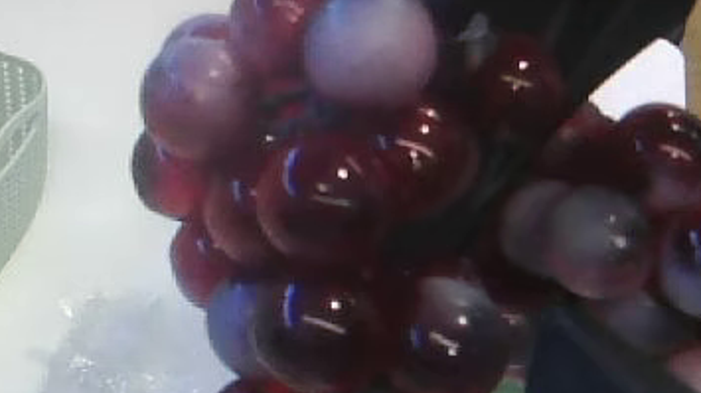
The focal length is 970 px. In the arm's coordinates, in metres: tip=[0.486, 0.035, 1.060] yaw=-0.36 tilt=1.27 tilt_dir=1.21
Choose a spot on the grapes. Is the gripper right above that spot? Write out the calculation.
Grapes: at (384, 269)
Going straight down, the gripper lands: below the picture
Offset right in the picture: about 0.023 m
Offset up in the picture: about 0.035 m
Picture right, in the arm's axes = (cos(yaw), sin(yaw)) = (cos(-0.36), sin(-0.36)) = (0.936, -0.352)
Picture up, in the arm's axes = (-sin(yaw), cos(yaw)) = (0.352, 0.936)
Move = offset right * picture right + offset up * picture up = 0.023 * (0.936, -0.352) + 0.035 * (0.352, 0.936) = (0.034, 0.025) m
New position = tip + move = (0.486, 0.035) + (0.034, 0.025) = (0.520, 0.060) m
Distance to move = sqrt(0.034^2 + 0.025^2) = 0.042 m
Lined up (within 0.02 m)? 0.042 >= 0.02, so no
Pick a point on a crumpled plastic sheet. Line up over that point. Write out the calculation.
Crumpled plastic sheet: at (115, 358)
Going straight down, the gripper lands: below the picture
Offset right in the picture: about -0.061 m
Offset up in the picture: about 0.245 m
Picture right, in the arm's axes = (cos(yaw), sin(yaw)) = (cos(-0.36), sin(-0.36)) = (0.936, -0.352)
Picture up, in the arm's axes = (-sin(yaw), cos(yaw)) = (0.352, 0.936)
Move = offset right * picture right + offset up * picture up = -0.061 * (0.936, -0.352) + 0.245 * (0.352, 0.936) = (0.029, 0.251) m
New position = tip + move = (0.486, 0.035) + (0.029, 0.251) = (0.515, 0.286) m
Distance to move = sqrt(0.029^2 + 0.251^2) = 0.253 m
Lined up to begin with (within 0.02 m)? 0.253 >= 0.02, so no
